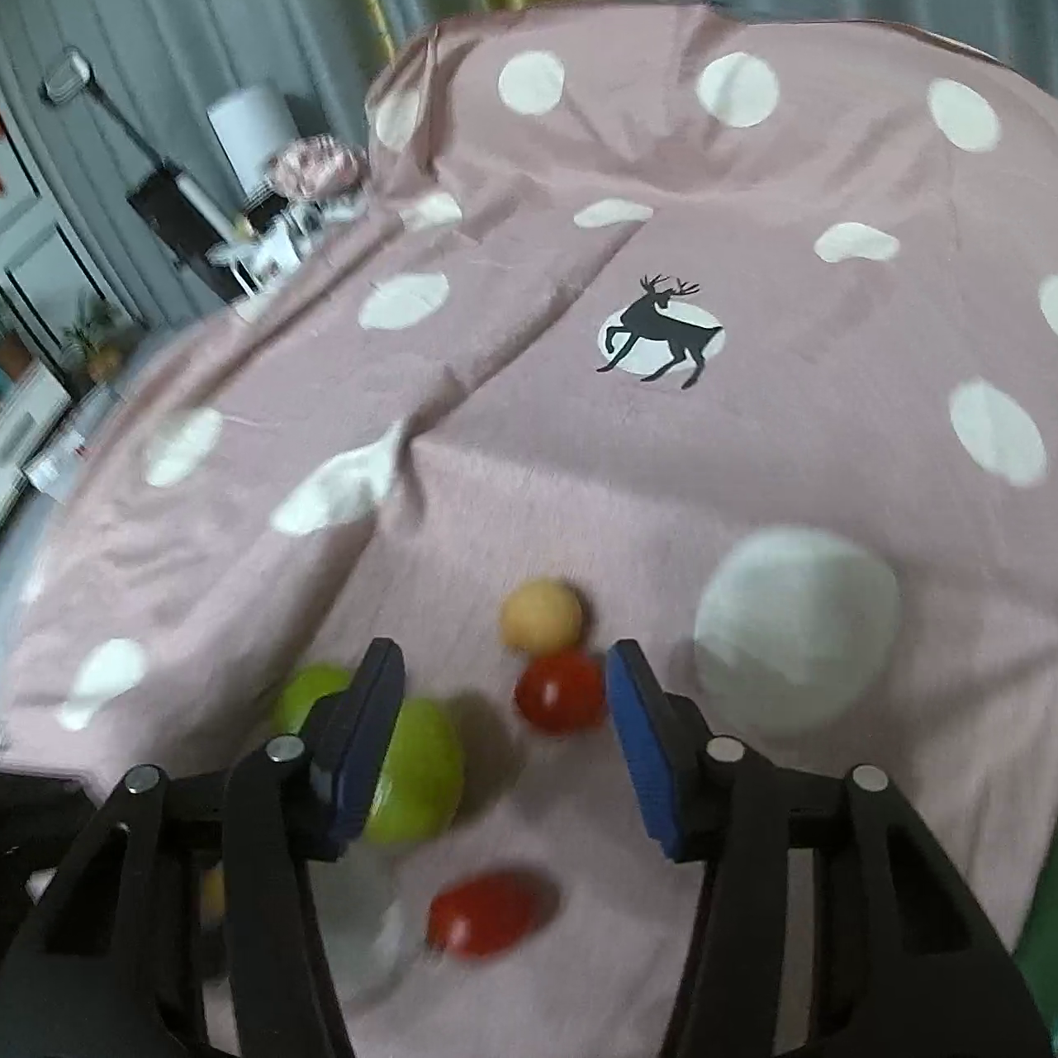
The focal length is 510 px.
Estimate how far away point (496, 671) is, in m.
0.175
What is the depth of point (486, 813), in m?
0.146
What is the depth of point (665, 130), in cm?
31.6
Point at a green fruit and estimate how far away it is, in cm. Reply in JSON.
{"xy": [418, 769], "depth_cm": 13.1}
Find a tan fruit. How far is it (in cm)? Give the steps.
Location: (542, 615)
Endpoints: (499, 625), (586, 609)
Span in pixels = √((586 − 499)² + (625 − 609)²) = 88 px
Real span ≈ 2.9 cm
Distance = focal length × real span ÷ span in pixels = 510 × 2.9 ÷ 88 = 16.8 cm
